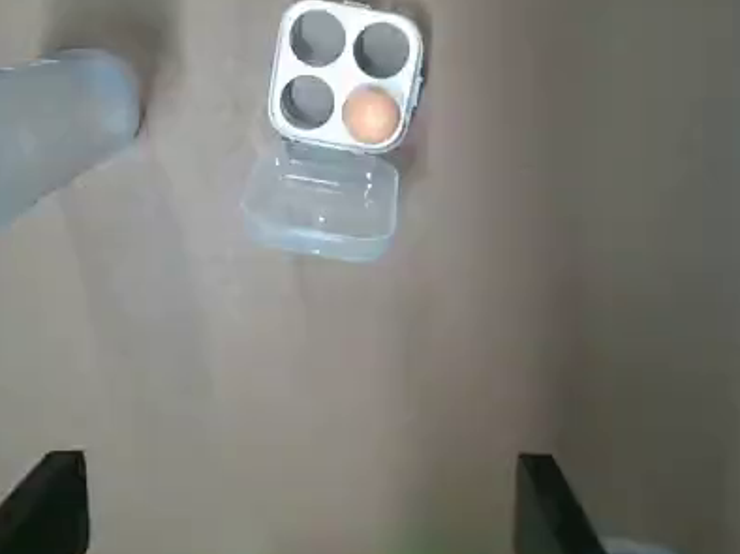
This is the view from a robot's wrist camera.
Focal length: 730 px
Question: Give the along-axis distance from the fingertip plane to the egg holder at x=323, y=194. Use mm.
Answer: Estimated 371 mm.

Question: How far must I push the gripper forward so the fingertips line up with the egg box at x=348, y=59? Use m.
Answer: The egg box at x=348, y=59: 0.396 m.

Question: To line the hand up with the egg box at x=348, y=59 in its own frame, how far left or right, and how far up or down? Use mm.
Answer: It's 4 mm right and 125 mm up in the gripper's frame.

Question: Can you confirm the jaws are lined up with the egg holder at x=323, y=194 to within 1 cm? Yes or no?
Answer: No

